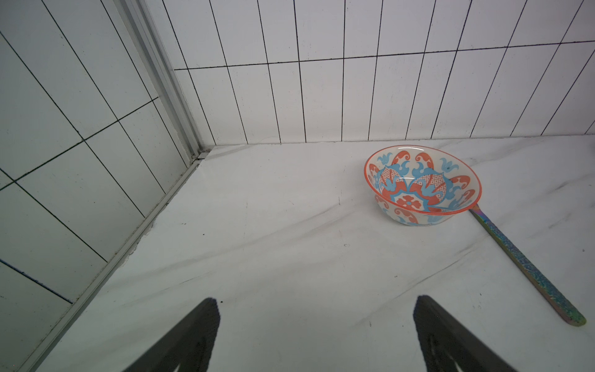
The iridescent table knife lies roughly 23.3 centimetres from the fingertips.
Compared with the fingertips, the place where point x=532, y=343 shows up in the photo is lower.
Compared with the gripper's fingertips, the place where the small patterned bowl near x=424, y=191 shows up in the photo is higher.
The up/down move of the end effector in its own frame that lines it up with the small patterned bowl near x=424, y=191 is 4.2 centimetres down.
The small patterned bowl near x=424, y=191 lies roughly 24.1 centimetres from the fingertips.
